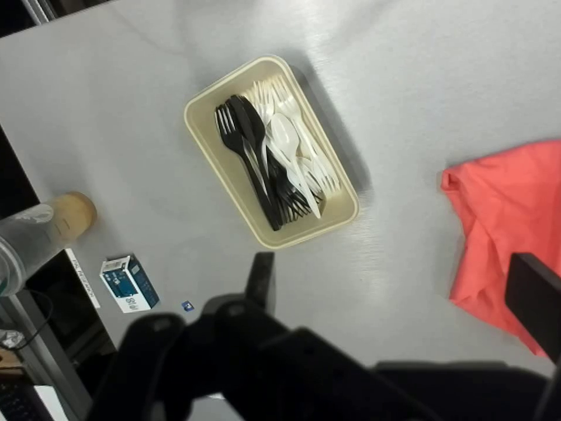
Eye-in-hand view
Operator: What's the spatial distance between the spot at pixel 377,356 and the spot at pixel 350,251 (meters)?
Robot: 0.19 m
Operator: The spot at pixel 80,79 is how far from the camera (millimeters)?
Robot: 617 mm
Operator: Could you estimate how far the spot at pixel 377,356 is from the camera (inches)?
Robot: 26 in
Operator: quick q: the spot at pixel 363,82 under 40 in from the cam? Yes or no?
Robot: Yes
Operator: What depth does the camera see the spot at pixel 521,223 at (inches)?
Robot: 19 in
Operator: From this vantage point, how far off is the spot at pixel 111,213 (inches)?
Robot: 28 in
